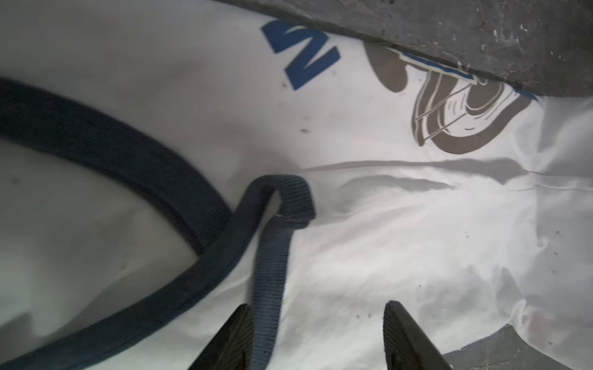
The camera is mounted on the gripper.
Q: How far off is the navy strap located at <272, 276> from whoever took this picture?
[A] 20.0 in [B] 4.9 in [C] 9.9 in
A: B
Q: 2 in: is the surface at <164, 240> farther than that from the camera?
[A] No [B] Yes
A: B
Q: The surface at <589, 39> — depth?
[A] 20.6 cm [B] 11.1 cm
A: A
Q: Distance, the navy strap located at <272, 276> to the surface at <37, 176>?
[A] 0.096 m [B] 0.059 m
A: A
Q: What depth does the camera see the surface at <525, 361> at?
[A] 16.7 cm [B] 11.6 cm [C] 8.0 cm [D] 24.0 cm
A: D
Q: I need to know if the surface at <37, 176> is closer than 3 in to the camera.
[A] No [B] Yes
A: A
